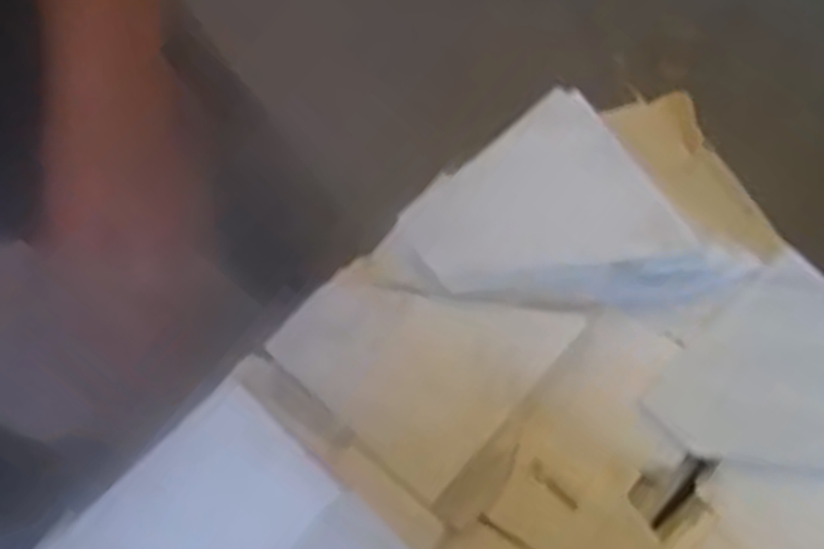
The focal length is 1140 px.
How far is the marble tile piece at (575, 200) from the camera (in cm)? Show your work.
Edge pixels: (390, 230), (781, 248)
Physical span ≈ 23.8 cm
Span in pixels = √((781 − 390)² + (248 − 230)²) = 391 px
Distance from the camera = focal length × physical span / span in pixels = 1140 × 23.8 / 391 = 69.4 cm
